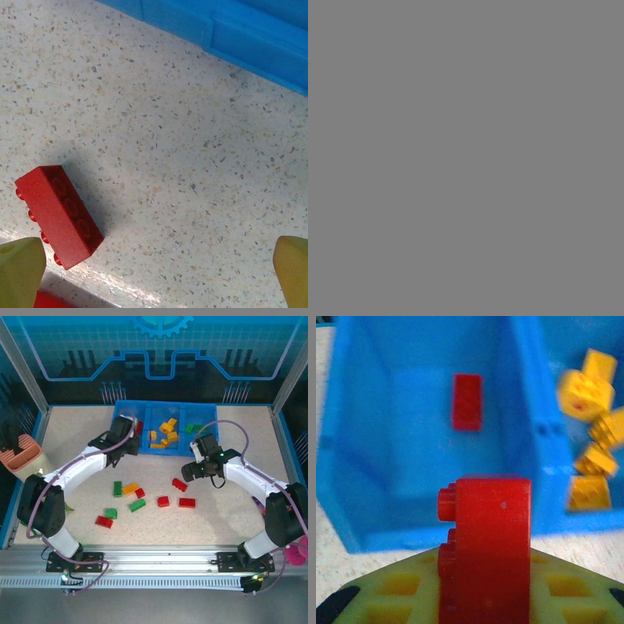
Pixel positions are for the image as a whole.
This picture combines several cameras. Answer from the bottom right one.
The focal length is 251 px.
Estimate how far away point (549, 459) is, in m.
0.16
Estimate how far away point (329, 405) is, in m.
0.17
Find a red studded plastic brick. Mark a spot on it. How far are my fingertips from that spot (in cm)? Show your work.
Where the fingertips would meet: pixel (482, 561), depth ≈ 9.3 cm
Red studded plastic brick: pixel (485, 540), depth ≈ 6.3 cm
Ahead = object depth − fingertip depth = 6.3 − 9.3 = -3.0 cm
Right of the fingertips ≈ 0.0 cm
Down from the fingertips ≈ -1.6 cm
Distance = √(ahead² + right² + down²) = √((-3.0)² + 0.0² + (-1.6)²) = 3.4 cm
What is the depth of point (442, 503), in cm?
7.1
